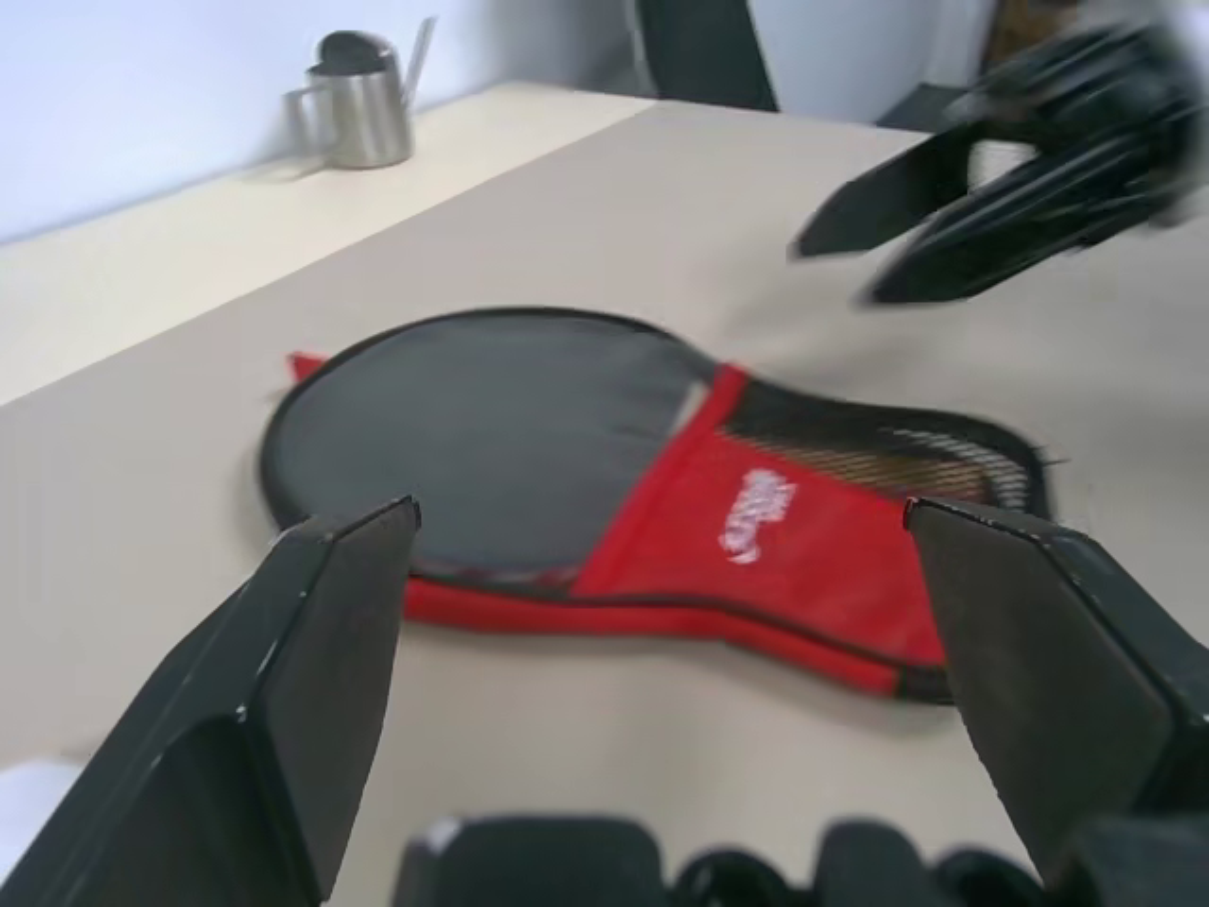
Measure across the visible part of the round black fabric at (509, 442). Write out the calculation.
Real span: about 15.9 cm
Endpoints: (265, 442), (665, 442)
Apparent span = 665 - 265 = 400 px
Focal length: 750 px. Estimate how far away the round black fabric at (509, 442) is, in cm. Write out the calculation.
Depth = focal length * real span / apparent span = 750 * 15.9 / 400 = 29.8 cm
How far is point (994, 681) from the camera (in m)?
0.08
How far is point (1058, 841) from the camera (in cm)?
7.1
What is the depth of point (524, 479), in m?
0.27
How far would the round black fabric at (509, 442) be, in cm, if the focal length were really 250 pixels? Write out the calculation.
Depth = focal length * real span / apparent span = 250 * 15.9 / 400 = 9.9 cm
